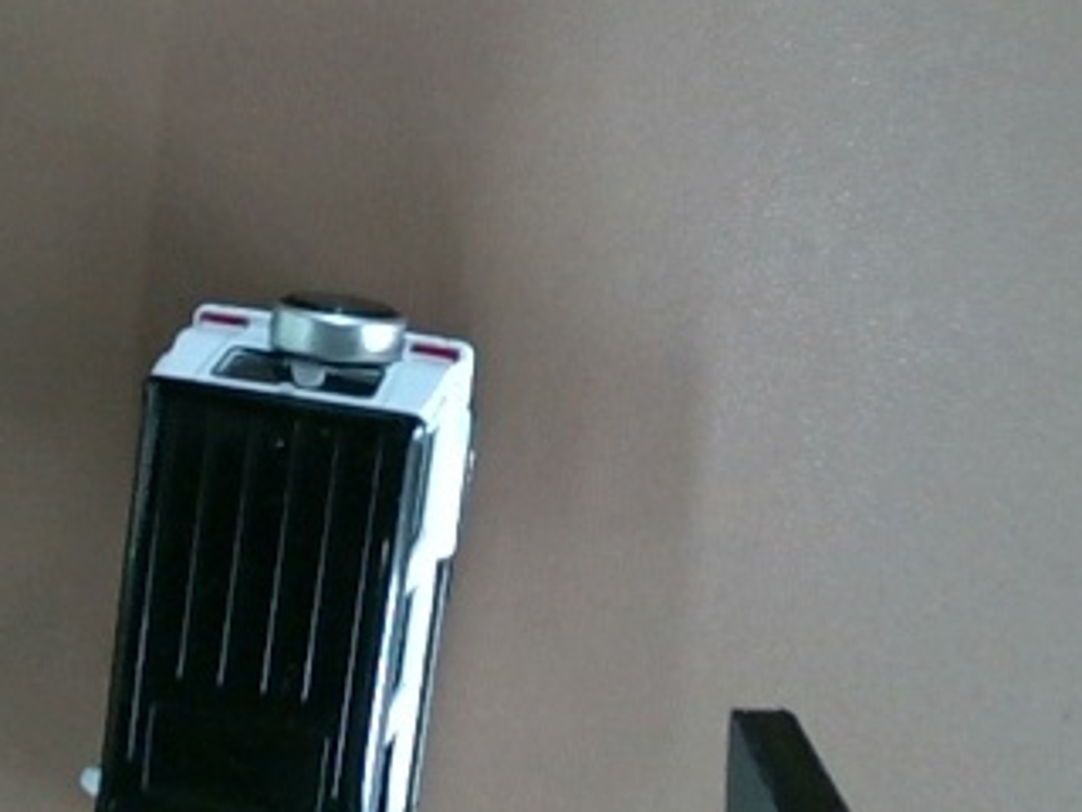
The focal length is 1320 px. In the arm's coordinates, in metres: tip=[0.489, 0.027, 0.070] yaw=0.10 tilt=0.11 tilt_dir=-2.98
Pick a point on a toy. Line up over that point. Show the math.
Toy: pixel (302, 471)
Where the gripper would land: (382, 638)
Error right in the picture ≈ -0.012 m
Error up in the picture ≈ 0.025 m
Picture right, in the arm's axes = (cos(yaw), sin(yaw)) = (cos(0.10), sin(0.10)) = (0.995, 0.100)
Picture up, in the arm's axes = (-sin(yaw), cos(yaw)) = (-0.100, 0.995)
Move = error right × picture right + error up × picture up = -0.012 × (0.995, 0.100) + 0.025 × (-0.100, 0.995) = (-0.014, 0.024) m
New position = tip + move = (0.489, 0.027) + (-0.014, 0.024) = (0.475, 0.051) m
Distance to move = √((-0.014)² + 0.024²) = 0.028 m
Lined up before the move (within 0.02 m)? 0.028 ≥ 0.02, so no
